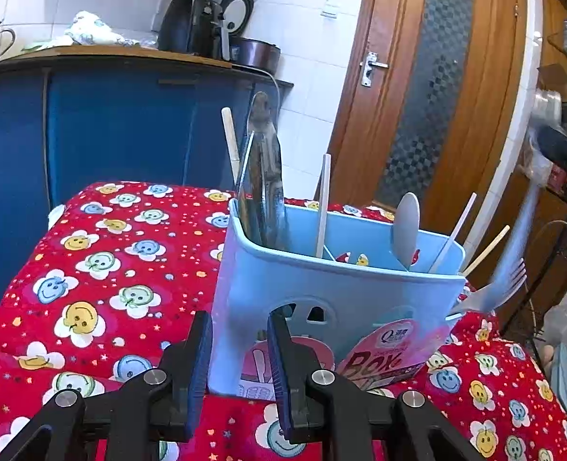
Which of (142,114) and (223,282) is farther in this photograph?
(142,114)

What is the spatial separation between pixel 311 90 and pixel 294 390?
5.018ft

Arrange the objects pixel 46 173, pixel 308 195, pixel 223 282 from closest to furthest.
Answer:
pixel 223 282, pixel 46 173, pixel 308 195

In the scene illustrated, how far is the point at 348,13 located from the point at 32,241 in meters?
1.569

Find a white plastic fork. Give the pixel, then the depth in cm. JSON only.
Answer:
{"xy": [494, 290], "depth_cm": 16.4}

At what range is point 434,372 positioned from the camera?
0.743 ft

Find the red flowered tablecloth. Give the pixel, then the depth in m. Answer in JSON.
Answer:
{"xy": [95, 280], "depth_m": 0.212}

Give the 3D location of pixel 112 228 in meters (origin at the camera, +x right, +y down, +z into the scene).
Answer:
(-0.185, -0.004, 0.285)

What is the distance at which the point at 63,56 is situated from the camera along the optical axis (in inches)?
13.11

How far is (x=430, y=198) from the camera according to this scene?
4.553 feet

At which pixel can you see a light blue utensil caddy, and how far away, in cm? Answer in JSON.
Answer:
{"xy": [336, 299], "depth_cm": 14.0}

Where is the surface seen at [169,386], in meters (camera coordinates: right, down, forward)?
(-0.031, 0.044, 0.071)

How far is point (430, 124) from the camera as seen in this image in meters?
1.253

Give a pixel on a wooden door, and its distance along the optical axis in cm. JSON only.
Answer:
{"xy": [432, 107], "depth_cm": 121.7}

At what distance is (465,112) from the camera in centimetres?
116.7

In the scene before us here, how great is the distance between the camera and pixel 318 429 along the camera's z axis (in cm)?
6.3

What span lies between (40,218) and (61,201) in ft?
0.192

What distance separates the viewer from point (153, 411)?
0.205 feet

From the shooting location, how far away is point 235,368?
15.6 cm

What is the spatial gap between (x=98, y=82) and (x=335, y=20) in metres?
1.247

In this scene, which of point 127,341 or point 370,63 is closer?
point 127,341
